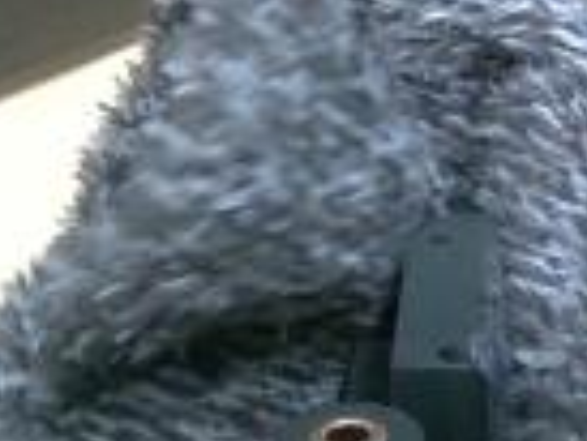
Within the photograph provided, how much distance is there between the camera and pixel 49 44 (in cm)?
33.0

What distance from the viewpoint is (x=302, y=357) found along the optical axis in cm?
9.6

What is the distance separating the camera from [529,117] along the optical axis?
0.091 m

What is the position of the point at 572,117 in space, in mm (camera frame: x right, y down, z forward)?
(28, -10, 90)

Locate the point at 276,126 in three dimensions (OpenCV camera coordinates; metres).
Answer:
(-0.001, -0.009, 0.089)

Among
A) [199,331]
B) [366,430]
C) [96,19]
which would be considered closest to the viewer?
[366,430]

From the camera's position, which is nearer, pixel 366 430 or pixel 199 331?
pixel 366 430

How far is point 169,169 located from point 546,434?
42 mm

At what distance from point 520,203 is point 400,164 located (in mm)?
13

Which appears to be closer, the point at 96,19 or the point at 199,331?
the point at 199,331

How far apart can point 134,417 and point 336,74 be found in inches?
1.49

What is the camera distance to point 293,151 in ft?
0.292

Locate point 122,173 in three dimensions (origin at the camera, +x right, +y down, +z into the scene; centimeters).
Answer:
(-1.5, -0.4, 8.9)

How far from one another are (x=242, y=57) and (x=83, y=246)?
0.022 meters

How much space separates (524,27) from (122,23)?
0.270m

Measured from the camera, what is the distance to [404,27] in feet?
0.316

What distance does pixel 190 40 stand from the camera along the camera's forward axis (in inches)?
3.61

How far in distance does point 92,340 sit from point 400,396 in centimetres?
3.0

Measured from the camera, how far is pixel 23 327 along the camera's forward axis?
0.090 metres

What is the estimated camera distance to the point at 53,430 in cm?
9.1

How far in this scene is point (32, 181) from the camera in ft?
0.986

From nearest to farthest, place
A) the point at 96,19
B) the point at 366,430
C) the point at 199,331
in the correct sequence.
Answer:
the point at 366,430 < the point at 199,331 < the point at 96,19

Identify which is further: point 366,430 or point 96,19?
point 96,19
